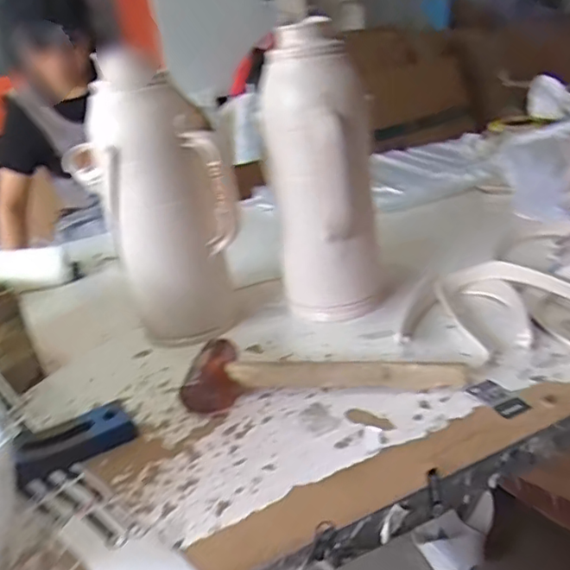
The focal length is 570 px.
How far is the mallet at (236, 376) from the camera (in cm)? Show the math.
Edges: (178, 395), (465, 365)
True size ≈ 30.6 cm
Apparent size = √((465 - 178)² + (395 - 365)²) = 289 px
Depth = focal length · true size / apparent size = 570 · 30.6 / 289 = 60.4 cm
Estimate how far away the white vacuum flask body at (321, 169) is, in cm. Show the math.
Edges: (300, 20), (344, 320)
True size ≈ 37.9 cm
Apparent size = √((344 - 300)² + (320 - 20)²) = 303 px
Depth = focal length · true size / apparent size = 570 · 37.9 / 303 = 71.3 cm
